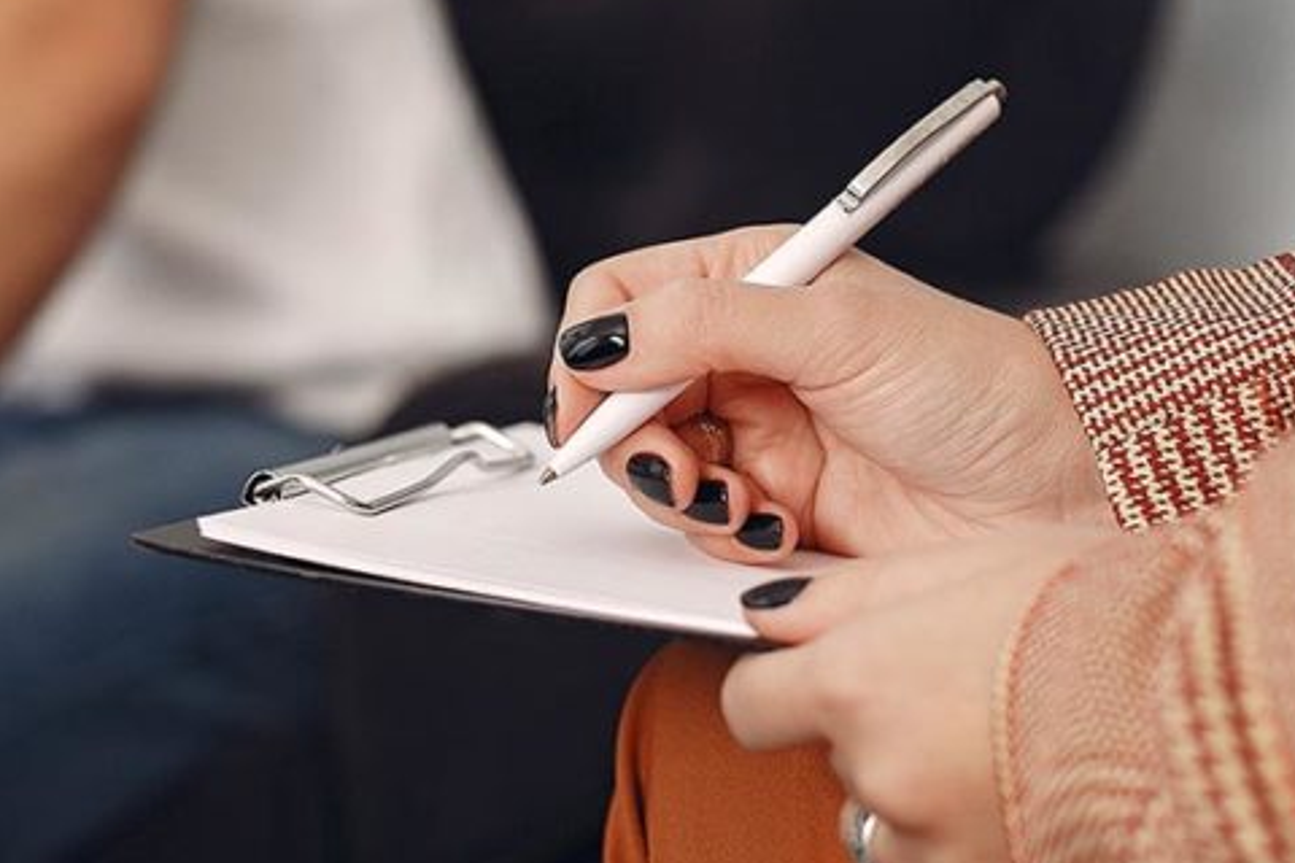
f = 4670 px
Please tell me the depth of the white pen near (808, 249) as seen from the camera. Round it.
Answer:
1.18 meters
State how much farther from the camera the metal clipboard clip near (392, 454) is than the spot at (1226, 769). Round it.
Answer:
0.24 meters
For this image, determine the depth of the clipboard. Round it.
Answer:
1.15 meters
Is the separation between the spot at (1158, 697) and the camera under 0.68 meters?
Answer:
no
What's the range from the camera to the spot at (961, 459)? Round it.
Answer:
1.19 meters
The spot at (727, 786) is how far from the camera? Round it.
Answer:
1.15 meters
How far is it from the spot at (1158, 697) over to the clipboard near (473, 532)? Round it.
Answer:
0.20 meters
